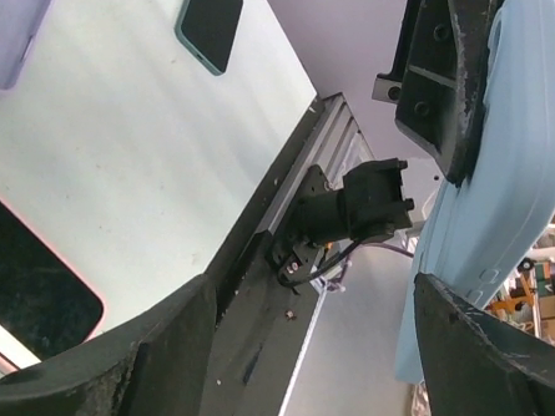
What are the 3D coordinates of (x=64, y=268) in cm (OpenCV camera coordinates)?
(-14.4, 4.1, 34.2)

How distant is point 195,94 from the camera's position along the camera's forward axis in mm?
523

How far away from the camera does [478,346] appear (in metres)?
0.086

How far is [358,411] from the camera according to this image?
2.052 ft

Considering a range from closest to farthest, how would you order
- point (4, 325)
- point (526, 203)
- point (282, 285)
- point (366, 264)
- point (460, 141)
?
point (526, 203), point (460, 141), point (4, 325), point (282, 285), point (366, 264)

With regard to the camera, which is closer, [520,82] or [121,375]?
[121,375]

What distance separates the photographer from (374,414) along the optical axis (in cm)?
65.8

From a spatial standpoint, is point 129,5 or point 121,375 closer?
point 121,375

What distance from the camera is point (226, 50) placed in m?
0.577

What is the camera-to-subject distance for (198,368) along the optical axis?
0.128m

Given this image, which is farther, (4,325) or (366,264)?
(366,264)

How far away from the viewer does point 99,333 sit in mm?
355

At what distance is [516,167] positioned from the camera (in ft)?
0.320

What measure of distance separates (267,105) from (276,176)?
97 millimetres

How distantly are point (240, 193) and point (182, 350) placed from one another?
435 millimetres

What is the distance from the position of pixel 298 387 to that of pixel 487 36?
46.4 centimetres

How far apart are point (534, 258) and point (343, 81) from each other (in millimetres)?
958

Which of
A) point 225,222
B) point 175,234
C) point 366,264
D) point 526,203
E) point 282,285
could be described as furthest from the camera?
point 366,264

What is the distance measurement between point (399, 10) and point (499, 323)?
0.732 metres

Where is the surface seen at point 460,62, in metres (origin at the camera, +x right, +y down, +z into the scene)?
(0.056, -0.044, 0.146)

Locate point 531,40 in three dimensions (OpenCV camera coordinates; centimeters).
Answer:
(6.0, -4.0, 11.1)

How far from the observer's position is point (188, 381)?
0.388ft

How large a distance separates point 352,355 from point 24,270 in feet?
1.482
